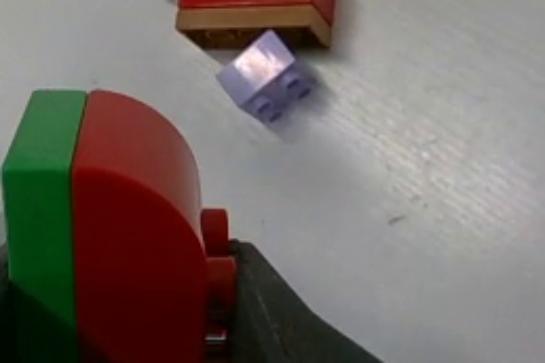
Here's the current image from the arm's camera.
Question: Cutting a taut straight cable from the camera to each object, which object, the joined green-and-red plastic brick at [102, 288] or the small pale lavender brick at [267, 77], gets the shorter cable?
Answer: the joined green-and-red plastic brick

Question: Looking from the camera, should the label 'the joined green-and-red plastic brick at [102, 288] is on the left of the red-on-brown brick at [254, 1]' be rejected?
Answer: no

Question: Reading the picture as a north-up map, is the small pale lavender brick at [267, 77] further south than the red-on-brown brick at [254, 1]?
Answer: yes

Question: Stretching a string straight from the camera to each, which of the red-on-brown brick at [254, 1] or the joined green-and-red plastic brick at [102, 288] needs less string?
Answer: the joined green-and-red plastic brick

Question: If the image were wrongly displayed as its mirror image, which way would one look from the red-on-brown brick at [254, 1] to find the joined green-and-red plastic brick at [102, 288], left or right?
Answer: right

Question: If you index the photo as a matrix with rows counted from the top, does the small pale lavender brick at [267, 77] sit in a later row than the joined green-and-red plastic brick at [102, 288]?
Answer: no

